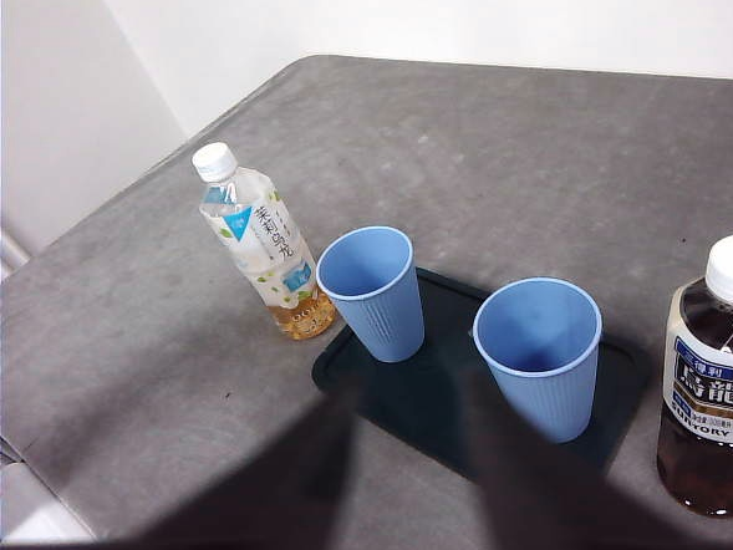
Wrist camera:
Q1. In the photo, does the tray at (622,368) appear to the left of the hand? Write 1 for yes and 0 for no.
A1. 0

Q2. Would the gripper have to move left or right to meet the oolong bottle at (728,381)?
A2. My answer: right.

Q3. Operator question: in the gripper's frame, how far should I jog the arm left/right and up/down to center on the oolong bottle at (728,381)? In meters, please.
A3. Move the gripper 0.142 meters right and 0.072 meters down.

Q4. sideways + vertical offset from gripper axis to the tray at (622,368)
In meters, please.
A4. To line the gripper up with the tray at (622,368) in its own frame, it should move 0.172 meters right and 0.177 meters down.

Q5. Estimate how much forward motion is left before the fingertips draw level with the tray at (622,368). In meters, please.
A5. About 0.283 meters along the axis.

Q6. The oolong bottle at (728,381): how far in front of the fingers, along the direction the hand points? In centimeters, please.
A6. I'd say 11.0 centimeters.

